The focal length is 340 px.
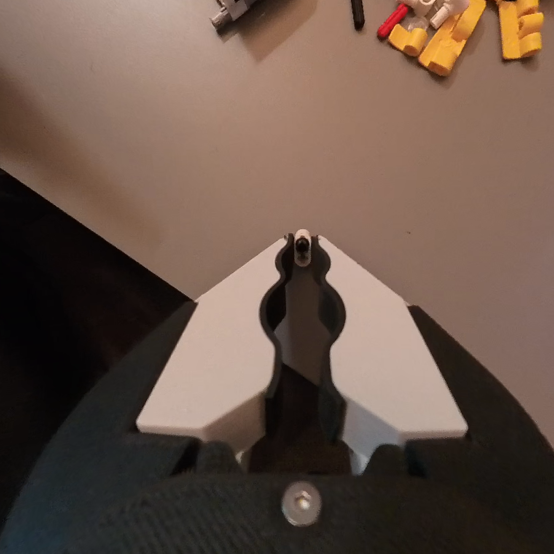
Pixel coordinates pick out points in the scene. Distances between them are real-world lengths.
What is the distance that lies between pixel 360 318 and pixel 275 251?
1.69 inches

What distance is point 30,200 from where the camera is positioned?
23.0cm

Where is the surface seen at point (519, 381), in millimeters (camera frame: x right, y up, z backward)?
(120, -51, -158)

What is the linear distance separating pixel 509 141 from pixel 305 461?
7.37 inches

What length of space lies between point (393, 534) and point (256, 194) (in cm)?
13.6

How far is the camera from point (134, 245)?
16.4cm

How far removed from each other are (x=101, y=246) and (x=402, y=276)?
182mm

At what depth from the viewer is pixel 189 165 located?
0.519 feet

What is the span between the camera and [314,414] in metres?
0.18

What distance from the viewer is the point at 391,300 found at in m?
0.09

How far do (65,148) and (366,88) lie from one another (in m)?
0.14

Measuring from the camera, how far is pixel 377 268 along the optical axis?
0.16 meters

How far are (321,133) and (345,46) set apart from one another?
1.55 inches

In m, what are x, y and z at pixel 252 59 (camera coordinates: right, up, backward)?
(-0.010, 0.098, -0.151)

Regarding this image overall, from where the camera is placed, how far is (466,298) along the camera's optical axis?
156mm

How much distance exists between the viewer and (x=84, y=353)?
9.19 inches

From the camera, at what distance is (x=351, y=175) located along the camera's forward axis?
0.15 metres

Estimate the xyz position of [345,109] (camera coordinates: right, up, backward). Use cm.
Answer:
(3.2, 7.7, -15.0)
